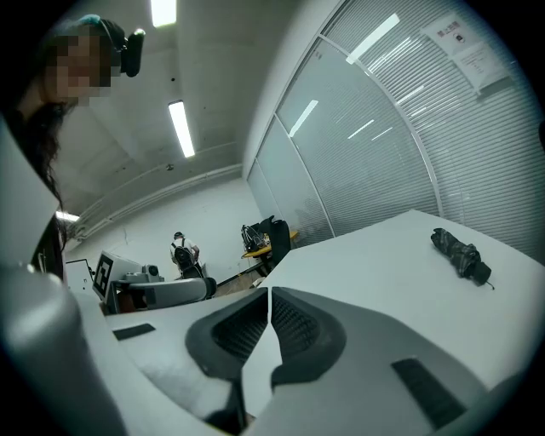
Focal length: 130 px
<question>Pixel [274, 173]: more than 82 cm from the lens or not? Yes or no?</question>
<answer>Yes</answer>
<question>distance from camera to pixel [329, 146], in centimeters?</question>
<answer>105.1 cm</answer>
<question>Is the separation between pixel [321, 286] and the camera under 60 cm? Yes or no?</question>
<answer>Yes</answer>
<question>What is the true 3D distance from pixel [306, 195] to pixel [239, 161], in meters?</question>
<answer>2.208 m</answer>
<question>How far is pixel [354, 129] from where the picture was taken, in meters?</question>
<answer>0.789 m</answer>
